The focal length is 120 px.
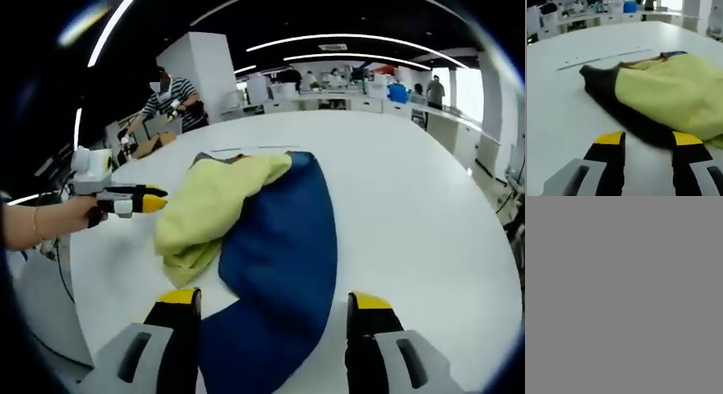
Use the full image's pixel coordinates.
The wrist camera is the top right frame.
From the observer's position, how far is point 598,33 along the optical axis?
1.952 feet

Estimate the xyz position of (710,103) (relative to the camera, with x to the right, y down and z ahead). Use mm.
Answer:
(94, 9, 113)

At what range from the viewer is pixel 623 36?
507 millimetres

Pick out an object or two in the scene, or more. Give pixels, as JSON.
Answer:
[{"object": "white round bench", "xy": [532, 113]}]

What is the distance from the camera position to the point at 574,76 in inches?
10.40

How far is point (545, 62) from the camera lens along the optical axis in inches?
14.17

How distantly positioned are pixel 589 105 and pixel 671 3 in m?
5.328

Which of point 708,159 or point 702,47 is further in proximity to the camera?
point 702,47

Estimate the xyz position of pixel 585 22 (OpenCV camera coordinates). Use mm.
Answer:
(-1524, -2562, 3618)

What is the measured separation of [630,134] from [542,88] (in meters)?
0.226

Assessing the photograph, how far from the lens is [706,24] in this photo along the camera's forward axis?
8.768ft

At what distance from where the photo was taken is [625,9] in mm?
1890

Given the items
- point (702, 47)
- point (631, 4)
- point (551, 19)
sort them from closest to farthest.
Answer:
point (702, 47) < point (551, 19) < point (631, 4)

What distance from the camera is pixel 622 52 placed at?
34.7cm

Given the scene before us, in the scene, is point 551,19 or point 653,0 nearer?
point 551,19

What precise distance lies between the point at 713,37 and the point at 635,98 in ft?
10.518

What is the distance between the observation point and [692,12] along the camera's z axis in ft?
8.743

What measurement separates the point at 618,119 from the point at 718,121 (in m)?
0.125
